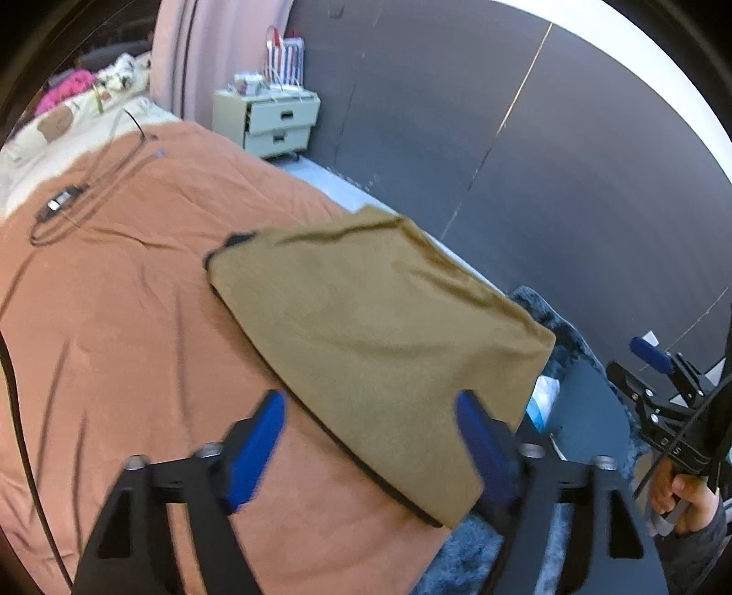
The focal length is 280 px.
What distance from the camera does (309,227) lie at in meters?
0.333

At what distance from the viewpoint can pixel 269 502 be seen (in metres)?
0.183

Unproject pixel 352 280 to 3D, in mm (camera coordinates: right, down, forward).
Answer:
(-15, -38, 296)

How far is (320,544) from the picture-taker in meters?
0.172

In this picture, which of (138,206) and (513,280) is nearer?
(138,206)

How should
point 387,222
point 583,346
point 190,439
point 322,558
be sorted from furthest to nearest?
point 583,346 → point 387,222 → point 190,439 → point 322,558

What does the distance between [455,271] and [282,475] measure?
0.297m

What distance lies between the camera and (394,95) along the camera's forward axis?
959 millimetres

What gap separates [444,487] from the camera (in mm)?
183

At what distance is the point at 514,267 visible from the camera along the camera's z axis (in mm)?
1118

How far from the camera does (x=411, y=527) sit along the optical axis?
0.645 ft

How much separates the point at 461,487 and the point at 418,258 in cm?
26.5

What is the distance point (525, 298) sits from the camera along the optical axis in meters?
1.090

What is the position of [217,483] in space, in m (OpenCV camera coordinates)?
(-0.043, 0.048, 0.063)

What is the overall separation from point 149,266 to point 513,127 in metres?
1.167

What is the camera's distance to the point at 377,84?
37.90 inches

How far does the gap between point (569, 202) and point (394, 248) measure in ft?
3.076

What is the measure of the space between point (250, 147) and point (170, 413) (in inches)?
52.10

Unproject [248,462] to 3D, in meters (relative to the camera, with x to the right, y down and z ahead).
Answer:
(-0.038, 0.047, 0.076)

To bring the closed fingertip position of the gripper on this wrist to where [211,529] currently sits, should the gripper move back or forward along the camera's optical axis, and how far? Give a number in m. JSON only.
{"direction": "back", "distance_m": 0.085}

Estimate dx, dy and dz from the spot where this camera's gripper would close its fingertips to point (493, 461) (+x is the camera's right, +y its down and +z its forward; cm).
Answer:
(4.0, 1.1, -5.6)

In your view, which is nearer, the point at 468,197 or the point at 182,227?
the point at 182,227

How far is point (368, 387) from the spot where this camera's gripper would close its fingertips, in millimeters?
97

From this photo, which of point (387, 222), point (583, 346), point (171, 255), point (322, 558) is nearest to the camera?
point (322, 558)

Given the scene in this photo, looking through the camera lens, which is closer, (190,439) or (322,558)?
(322,558)

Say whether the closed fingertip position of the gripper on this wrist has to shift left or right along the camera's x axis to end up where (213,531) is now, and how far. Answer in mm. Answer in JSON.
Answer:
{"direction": "left", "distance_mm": 36}

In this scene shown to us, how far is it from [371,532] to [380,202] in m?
1.389
